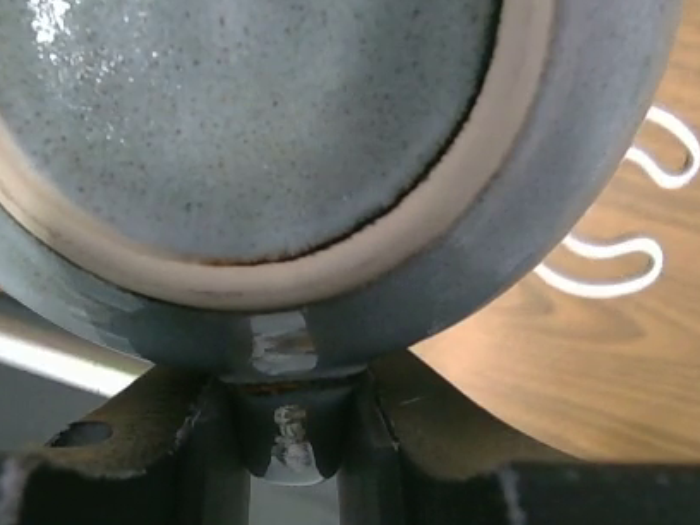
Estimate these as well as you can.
does the surface at (567, 117) exceed 0.2 metres in distance from the camera
(yes/no)
Answer: No
From where the camera stands, is the surface at (136, 124) or the surface at (313, 404) closer?
Answer: The surface at (136, 124)
depth from camera for the surface at (265, 76)
Answer: 0.065 metres
Give me the range from the camera to the surface at (263, 283).
Answer: 0.071 metres
What's the as-the-crow-flies distance from the surface at (263, 283) to the surface at (265, 76)?
Answer: 0.021 metres
How far is the surface at (331, 208) from where the picture was taken?
Answer: 0.069 metres
Using depth, how far is the surface at (313, 404) from the surface at (567, 117)?
Answer: 0.048 metres
Depth to the surface at (283, 371), please.
Answer: 0.084 metres
